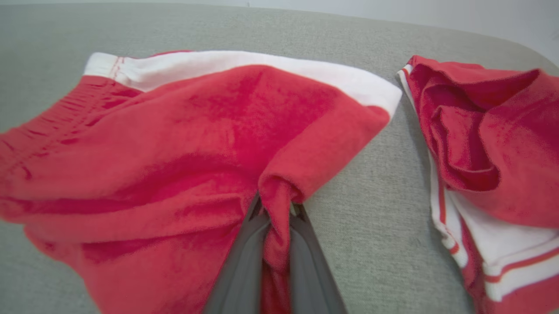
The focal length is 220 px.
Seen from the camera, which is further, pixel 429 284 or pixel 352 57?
pixel 352 57

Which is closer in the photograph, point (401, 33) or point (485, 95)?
point (485, 95)

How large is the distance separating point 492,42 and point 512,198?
280mm

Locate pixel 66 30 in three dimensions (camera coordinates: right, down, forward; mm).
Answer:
(-240, -144, 231)

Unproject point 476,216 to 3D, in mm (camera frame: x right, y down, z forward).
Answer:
(104, 31, 107)

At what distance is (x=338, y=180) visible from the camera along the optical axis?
0.13 meters

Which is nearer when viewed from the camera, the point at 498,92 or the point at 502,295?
the point at 502,295

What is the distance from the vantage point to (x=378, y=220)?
11.5cm

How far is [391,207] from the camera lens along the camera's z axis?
0.12 m

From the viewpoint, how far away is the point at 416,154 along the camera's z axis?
0.452 feet

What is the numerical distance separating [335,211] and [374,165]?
1.59 inches

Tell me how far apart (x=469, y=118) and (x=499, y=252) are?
0.246ft

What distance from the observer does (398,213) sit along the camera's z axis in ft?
0.38

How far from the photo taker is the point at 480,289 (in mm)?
95

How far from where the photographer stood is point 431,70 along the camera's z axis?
145 mm

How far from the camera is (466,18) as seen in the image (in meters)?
0.47

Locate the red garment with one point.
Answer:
(244, 144)

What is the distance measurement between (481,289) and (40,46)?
1.331 feet
